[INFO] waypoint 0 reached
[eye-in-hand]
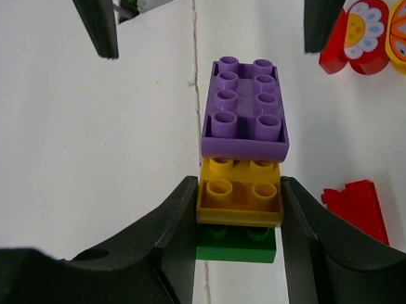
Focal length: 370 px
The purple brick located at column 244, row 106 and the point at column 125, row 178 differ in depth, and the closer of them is the purple brick located at column 244, row 106.
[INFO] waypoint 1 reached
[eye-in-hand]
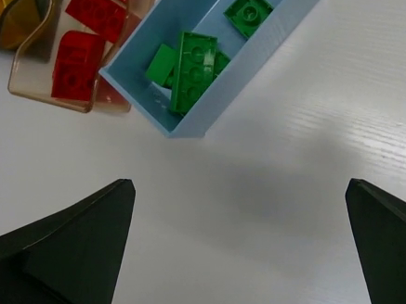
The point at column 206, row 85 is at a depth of 29 cm.
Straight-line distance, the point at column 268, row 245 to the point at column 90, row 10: 26 cm.
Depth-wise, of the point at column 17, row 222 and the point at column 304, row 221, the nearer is the point at column 304, row 221.
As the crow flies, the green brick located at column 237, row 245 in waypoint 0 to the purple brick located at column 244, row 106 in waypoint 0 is 5 cm.
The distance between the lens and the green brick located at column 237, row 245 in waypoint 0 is 14 cm.
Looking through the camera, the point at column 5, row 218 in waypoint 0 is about 63 cm away.
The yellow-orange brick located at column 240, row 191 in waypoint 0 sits 13 cm from the camera.
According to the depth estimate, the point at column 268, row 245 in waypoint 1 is 31 cm from the camera.
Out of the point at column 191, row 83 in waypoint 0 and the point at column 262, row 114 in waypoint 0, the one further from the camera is the point at column 191, row 83 in waypoint 0.
